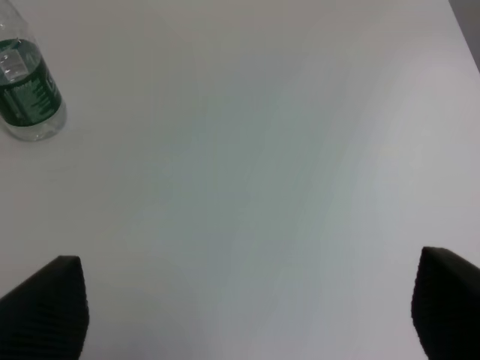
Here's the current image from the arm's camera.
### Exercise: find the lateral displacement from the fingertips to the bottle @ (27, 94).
16.5 centimetres left.

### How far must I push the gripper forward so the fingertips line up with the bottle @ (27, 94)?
25.0 centimetres.

